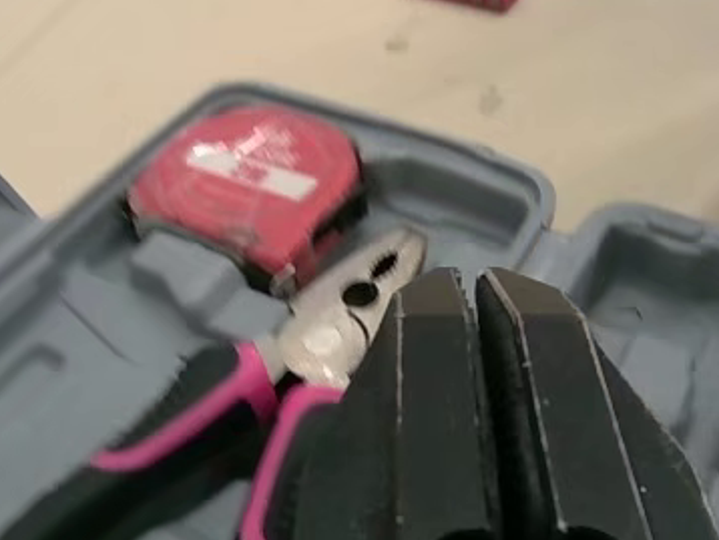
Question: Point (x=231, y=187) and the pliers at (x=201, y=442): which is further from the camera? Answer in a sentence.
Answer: Comparing the pliers at (x=201, y=442) and point (x=231, y=187), the more distant object is point (x=231, y=187).

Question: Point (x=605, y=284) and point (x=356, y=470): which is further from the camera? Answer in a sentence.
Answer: In this photo, of point (x=605, y=284) and point (x=356, y=470), the more distant one is point (x=605, y=284).

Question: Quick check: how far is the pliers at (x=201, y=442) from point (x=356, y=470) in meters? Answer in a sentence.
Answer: distance from the pliers at (x=201, y=442) to point (x=356, y=470) is roughly 0.115m

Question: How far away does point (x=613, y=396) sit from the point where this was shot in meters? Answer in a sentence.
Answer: Point (x=613, y=396) is at a depth of 0.066m.

